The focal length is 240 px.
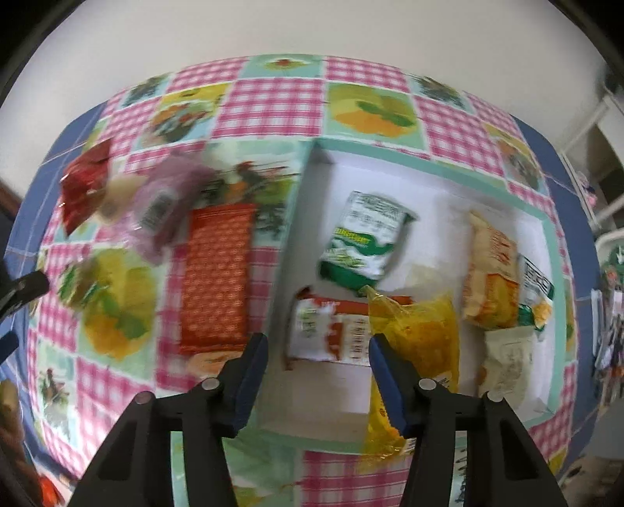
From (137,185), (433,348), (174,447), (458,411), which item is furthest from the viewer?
(137,185)

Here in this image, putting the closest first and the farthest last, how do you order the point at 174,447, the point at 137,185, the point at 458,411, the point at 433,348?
the point at 458,411 < the point at 433,348 < the point at 174,447 < the point at 137,185

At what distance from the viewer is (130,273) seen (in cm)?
17.3

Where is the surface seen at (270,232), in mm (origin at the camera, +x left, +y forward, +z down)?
(37, 189, -34)

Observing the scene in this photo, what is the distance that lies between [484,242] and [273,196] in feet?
0.589

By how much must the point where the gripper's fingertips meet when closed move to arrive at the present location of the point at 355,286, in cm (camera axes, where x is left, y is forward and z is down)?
(-2.6, 3.7, -2.8)

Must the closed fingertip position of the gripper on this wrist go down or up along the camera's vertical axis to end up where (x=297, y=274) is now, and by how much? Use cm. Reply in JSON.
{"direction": "up", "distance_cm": 3.6}

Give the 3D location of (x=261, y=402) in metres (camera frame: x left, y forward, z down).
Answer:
(0.038, 0.149, 0.090)

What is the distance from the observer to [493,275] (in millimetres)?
146

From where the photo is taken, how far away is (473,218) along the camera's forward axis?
0.535 feet

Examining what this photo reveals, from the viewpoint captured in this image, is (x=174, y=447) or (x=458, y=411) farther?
(x=174, y=447)

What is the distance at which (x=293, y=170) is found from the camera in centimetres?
20.6

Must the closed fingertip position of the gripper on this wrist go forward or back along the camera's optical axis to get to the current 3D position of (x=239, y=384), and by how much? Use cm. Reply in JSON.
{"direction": "back", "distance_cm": 5.8}

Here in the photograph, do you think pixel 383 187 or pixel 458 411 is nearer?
pixel 458 411

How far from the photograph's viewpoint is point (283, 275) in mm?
161

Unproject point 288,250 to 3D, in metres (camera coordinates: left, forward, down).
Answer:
(0.019, 0.166, -0.017)

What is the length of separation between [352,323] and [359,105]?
24.9 centimetres

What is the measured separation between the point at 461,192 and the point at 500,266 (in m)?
0.096

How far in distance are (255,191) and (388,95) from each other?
0.737 feet

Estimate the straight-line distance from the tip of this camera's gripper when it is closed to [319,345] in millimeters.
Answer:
12

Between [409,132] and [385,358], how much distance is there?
0.827 ft

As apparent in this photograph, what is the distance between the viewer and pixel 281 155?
0.691 feet

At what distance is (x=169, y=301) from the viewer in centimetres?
16.9

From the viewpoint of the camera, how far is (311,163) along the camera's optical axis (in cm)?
18.8

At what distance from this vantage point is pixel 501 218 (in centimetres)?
20.3

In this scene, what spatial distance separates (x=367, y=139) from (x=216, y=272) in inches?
7.73

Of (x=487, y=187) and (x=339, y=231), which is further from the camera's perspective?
(x=487, y=187)
